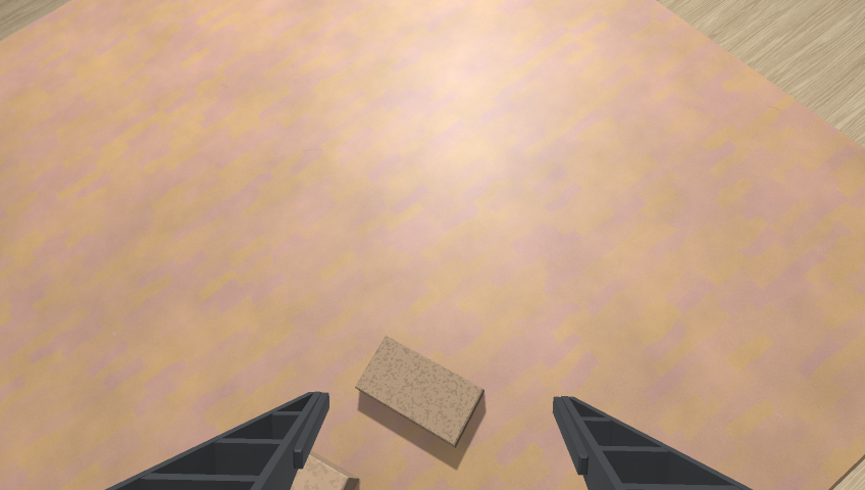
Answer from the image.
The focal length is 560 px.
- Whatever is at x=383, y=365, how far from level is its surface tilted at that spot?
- approximately 0°
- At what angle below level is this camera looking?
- approximately 65°
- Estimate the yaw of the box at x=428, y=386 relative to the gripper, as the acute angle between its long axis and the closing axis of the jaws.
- approximately 29°
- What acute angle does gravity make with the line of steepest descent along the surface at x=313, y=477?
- approximately 90°
